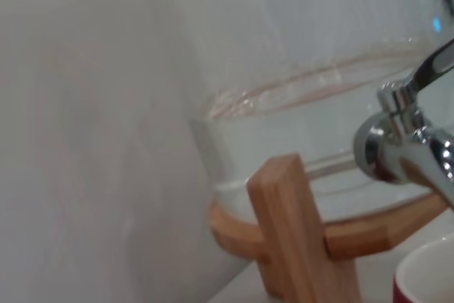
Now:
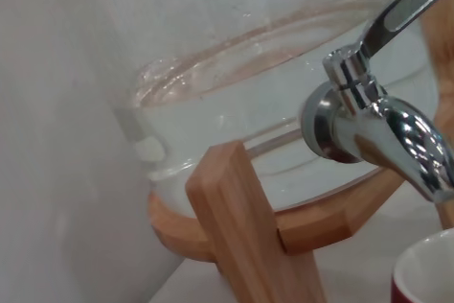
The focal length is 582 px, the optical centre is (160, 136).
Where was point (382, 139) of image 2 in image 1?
[424, 162]
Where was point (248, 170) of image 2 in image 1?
[303, 180]
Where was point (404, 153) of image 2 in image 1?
[443, 176]
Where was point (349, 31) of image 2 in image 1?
[402, 71]
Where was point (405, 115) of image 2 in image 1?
[447, 144]
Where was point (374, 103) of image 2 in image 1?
[419, 130]
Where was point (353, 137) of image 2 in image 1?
[399, 159]
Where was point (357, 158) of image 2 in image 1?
[402, 179]
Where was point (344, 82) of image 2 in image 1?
[394, 110]
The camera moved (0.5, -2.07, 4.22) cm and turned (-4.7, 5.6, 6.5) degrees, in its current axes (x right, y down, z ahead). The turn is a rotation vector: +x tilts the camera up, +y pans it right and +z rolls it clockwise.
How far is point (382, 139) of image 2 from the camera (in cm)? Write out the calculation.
Same point in image 1: (424, 162)
Lens distortion: small
Corrected for the turn = (424, 162) rotated by (4.7, -5.6, -6.5) degrees = (357, 88)
Shift in y = 88 - 139 = -51 px
Pixels from centre = 88 - 136 = -48 px
Depth = (focal length × move down - pixels from centre × move ahead) / shift = (582 × (-2.07) - (-48) × 4.22) / (-51) = (-1204.74 - (-202.56)) / (-51) = -1002.18 / (-51) = 19.7 cm
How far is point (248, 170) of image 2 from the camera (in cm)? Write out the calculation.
Same point in image 1: (303, 180)
Lens distortion: small
Corrected for the turn = (303, 180) rotated by (4.7, -5.6, -6.5) degrees = (245, 119)
Shift in y = 119 - 170 = -51 px
Pixels from centre = 119 - 136 = -17 px
Depth = (focal length × move down - pixels from centre × move ahead) / shift = (582 × (-2.07) - (-17) × 4.22) / (-51) = (-1204.74 - (-71.74)) / (-51) = -1133 / (-51) = 22.2 cm
